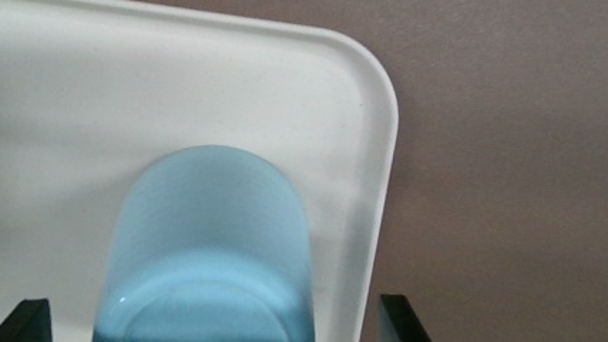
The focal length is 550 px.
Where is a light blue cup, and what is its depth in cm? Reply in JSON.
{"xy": [207, 298], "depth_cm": 12.9}
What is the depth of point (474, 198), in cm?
22.3
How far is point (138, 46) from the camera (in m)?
0.205
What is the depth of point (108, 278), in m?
0.144
